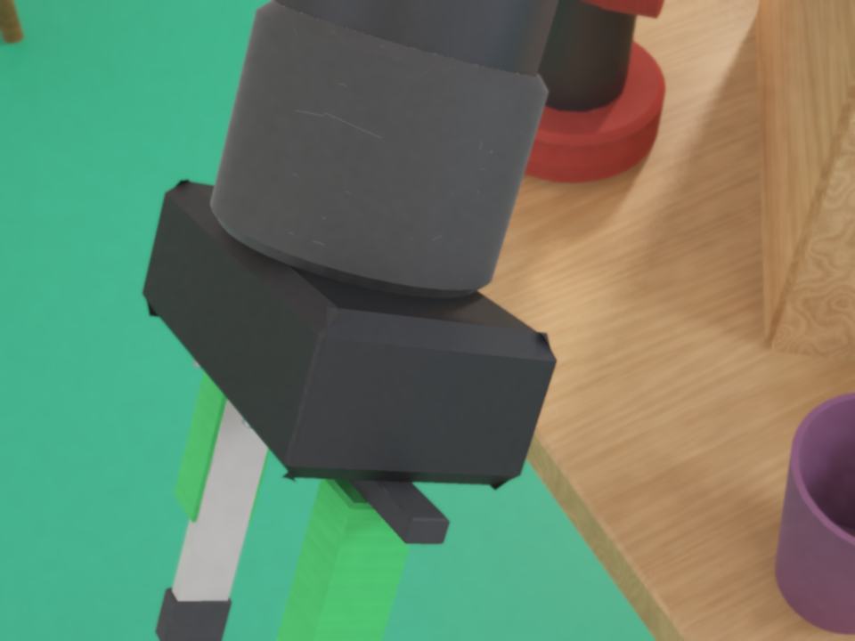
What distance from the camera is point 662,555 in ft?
1.838

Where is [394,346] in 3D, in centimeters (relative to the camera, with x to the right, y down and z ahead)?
(-0.6, 0.5, 25.6)

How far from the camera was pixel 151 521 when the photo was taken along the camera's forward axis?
127.1 cm

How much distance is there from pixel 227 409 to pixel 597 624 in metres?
0.930

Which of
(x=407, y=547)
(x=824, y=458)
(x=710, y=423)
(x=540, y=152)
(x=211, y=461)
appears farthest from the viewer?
(x=540, y=152)

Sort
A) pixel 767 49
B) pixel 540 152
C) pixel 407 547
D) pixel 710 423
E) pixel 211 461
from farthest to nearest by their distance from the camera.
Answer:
pixel 767 49
pixel 540 152
pixel 710 423
pixel 211 461
pixel 407 547

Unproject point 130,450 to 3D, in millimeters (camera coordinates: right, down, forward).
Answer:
(-304, 133, 1324)

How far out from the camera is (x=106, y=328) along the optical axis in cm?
142.6

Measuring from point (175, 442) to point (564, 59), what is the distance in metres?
0.788

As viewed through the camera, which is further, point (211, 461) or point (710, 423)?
point (710, 423)

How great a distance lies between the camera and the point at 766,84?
725 mm

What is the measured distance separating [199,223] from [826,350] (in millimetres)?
406

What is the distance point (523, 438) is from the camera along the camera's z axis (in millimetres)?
281

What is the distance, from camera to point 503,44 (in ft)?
0.875

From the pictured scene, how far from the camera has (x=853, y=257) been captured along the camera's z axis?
57.5 cm

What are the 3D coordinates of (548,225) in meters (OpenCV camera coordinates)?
(0.064, -0.050, 0.685)

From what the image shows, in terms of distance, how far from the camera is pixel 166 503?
1.284 meters

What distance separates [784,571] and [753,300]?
0.541ft

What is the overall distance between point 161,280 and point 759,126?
19.42 inches

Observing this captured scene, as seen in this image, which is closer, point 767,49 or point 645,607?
point 645,607

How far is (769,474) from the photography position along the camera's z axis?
58.7 cm

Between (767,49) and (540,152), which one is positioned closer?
(540,152)

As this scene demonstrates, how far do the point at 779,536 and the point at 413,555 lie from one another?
2.440 feet
